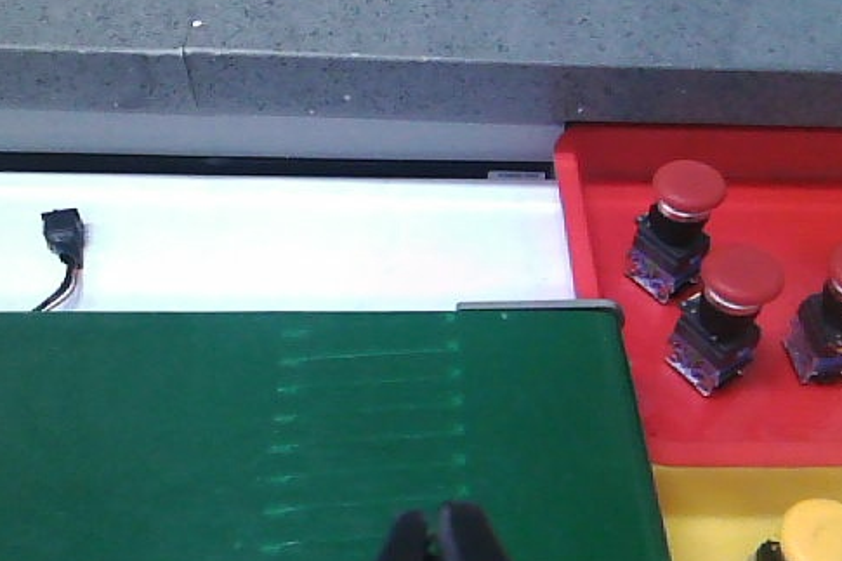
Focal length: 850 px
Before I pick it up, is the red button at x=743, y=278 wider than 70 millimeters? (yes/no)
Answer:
No
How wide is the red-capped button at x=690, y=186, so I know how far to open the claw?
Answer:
35 millimeters
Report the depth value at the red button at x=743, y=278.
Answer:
403 millimeters
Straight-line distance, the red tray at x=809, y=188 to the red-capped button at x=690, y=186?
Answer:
157 millimeters
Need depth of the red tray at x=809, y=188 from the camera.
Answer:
555 millimeters
